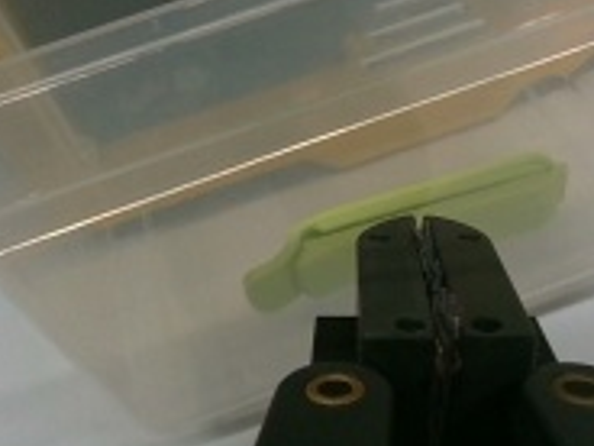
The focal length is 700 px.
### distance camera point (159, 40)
6.9 cm

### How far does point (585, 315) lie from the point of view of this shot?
15.1 cm

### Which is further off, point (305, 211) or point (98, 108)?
Point (305, 211)

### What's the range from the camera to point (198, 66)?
7.0 cm

